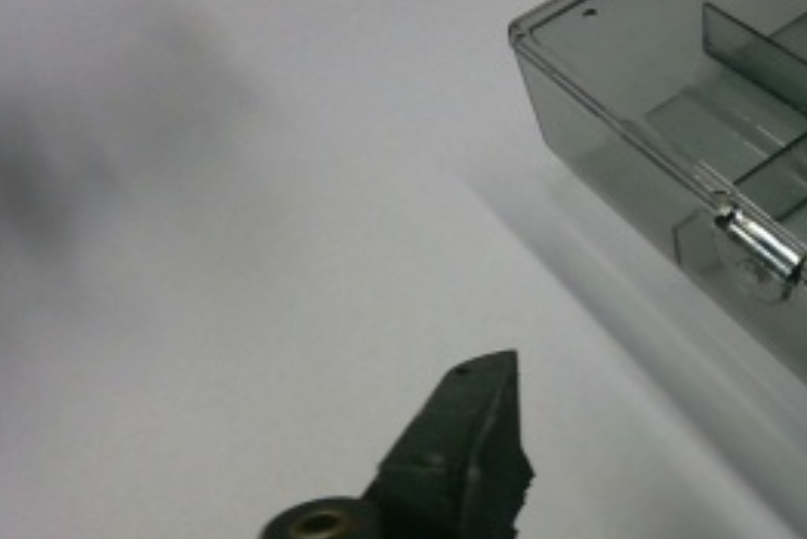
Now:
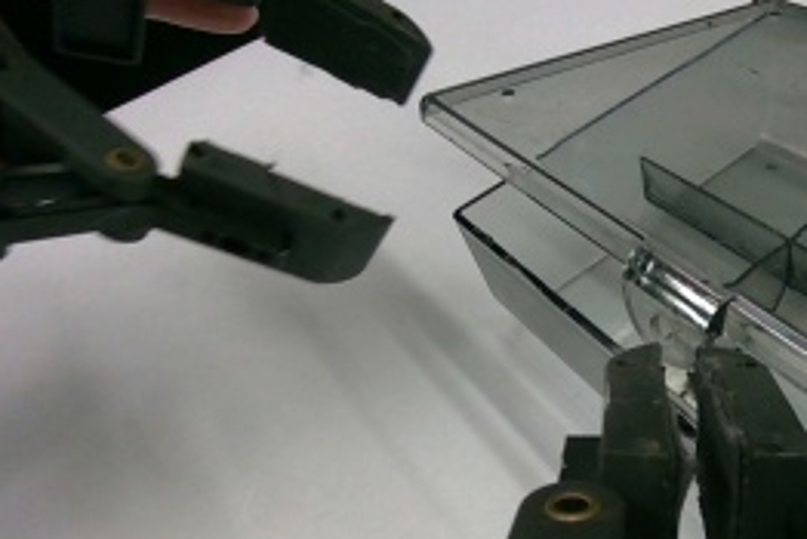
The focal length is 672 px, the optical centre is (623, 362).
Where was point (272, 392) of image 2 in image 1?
[311, 233]
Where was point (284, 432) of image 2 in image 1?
[327, 272]
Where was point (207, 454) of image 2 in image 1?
[249, 290]
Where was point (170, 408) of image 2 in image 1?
[207, 243]
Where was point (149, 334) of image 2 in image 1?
[177, 169]
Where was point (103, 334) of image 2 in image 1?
[128, 167]
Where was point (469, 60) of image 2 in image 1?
out of view
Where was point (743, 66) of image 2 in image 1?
out of view
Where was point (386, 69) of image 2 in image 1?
moved
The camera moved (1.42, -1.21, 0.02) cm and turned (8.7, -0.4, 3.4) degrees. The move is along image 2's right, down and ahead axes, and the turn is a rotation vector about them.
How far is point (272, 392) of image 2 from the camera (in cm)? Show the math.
In image 1: (311, 233)
Lens distortion: small
Corrected for the turn = (311, 233) rotated by (-8.7, 0.4, -3.4) degrees = (317, 355)
Disparity in x = 317 - 272 = 45 px
Pixels from centre = 317 - 623 = -306 px
Depth = (focal length * move right - pixels from centre * move ahead) / disparity = (672 * 1.42 - (-306) * 0.02) / 45 = (954.24 - (-6.12)) / 45 = 960.36 / 45 = 21.3 cm
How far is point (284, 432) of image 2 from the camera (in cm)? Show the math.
In image 1: (327, 272)
Lens distortion: small
Corrected for the turn = (327, 272) rotated by (-8.7, 0.4, -3.4) degrees = (333, 392)
Disparity in x = 333 - 284 = 49 px
Pixels from centre = 333 - 623 = -290 px
Depth = (focal length * move right - pixels from centre * move ahead) / disparity = (672 * 1.42 - (-290) * 0.02) / 49 = (954.24 - (-5.8)) / 49 = 960.04 / 49 = 19.6 cm
